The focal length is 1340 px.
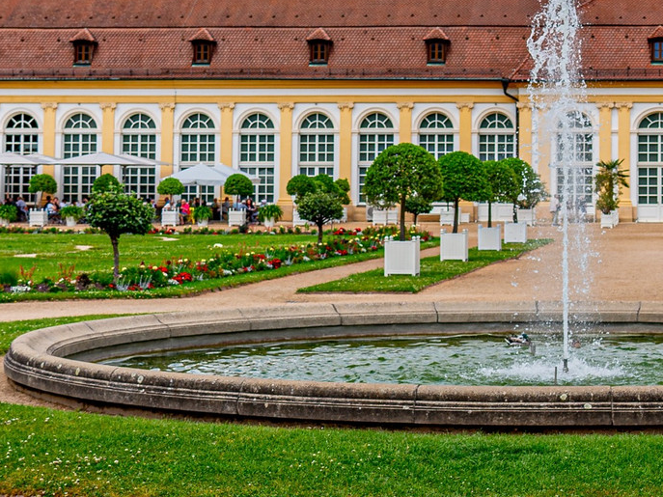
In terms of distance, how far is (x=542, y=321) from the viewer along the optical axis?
534 inches

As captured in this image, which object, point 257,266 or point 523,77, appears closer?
point 257,266

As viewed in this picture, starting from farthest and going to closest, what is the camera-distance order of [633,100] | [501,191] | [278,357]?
[633,100] → [501,191] → [278,357]

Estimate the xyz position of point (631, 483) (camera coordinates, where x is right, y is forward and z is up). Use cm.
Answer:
(148, 657, -117)

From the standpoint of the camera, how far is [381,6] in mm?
50930

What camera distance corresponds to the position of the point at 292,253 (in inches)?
1013

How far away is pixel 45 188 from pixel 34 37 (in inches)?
247

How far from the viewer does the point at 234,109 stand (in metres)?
50.2

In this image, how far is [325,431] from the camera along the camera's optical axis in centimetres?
831

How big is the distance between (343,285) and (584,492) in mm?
13503

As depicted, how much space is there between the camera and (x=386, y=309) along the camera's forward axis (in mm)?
14252

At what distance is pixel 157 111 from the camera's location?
50820 mm

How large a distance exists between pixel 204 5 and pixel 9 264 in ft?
99.5

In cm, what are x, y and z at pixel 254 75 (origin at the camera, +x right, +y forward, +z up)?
(-261, 4939, 621)

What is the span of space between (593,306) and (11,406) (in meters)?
6.48

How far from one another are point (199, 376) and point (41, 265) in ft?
52.5

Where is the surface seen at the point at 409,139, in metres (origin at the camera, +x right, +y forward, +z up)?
(2.86, 48.61, 3.91)

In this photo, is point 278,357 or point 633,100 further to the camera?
point 633,100

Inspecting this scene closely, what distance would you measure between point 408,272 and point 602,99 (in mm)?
26642

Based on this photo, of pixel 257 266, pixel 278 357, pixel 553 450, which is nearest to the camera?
pixel 553 450

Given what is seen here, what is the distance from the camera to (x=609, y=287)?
19.3 metres

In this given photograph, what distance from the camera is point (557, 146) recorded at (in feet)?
137

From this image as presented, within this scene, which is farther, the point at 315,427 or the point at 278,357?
the point at 278,357
